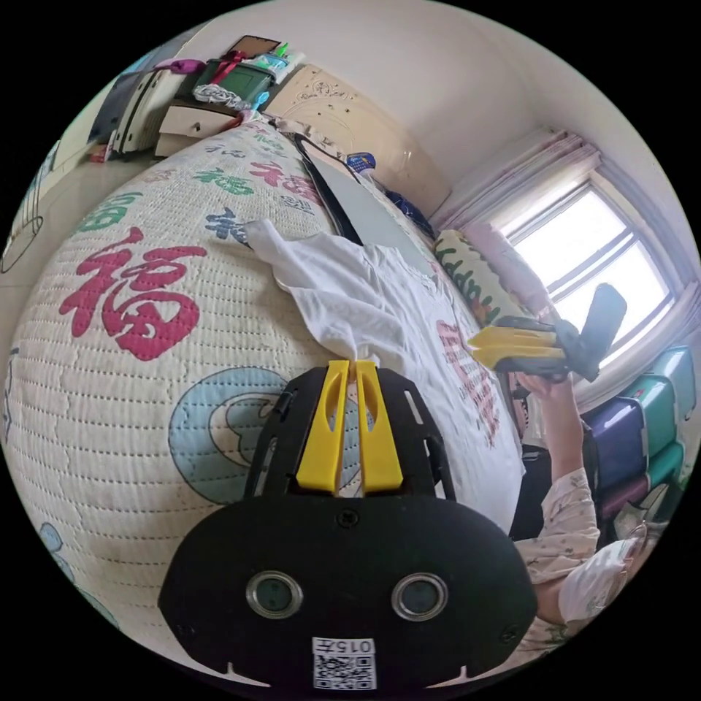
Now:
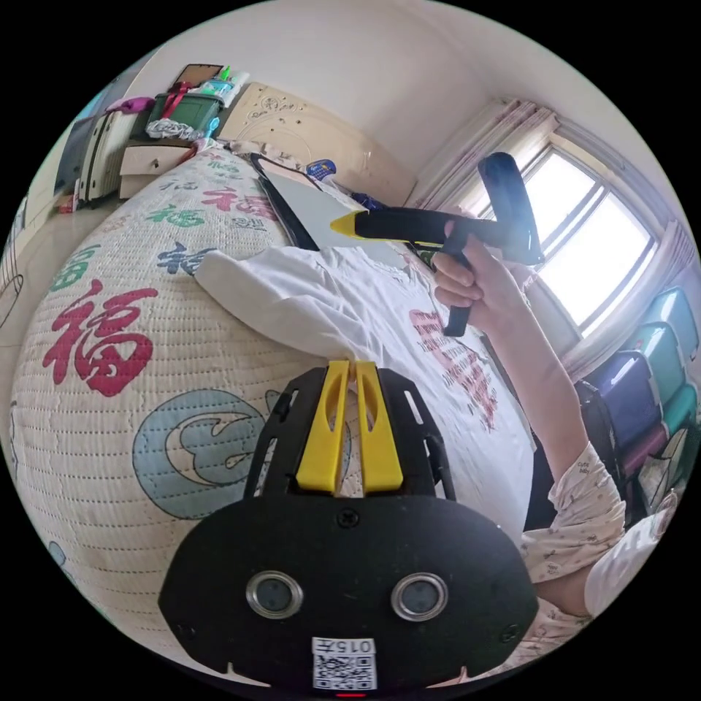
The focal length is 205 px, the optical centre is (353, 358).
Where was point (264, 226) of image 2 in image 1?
[312, 210]
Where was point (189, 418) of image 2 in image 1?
[236, 396]
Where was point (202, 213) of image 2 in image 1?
[251, 183]
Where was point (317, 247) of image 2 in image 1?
[360, 242]
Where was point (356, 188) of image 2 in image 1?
[392, 187]
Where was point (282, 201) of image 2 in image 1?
[327, 187]
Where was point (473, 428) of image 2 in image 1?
[478, 442]
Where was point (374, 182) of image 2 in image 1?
[411, 184]
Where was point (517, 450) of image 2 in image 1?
[509, 471]
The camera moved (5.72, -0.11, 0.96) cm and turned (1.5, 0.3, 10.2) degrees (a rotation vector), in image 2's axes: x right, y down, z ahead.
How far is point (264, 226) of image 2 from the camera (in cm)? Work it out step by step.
Match in image 1: (312, 210)
Lens distortion: too large to triangulate
Depth ≈ 42.9 cm
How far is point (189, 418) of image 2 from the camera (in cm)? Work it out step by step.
Match in image 1: (236, 396)
Lens distortion: too large to triangulate
Depth ≈ 14.8 cm
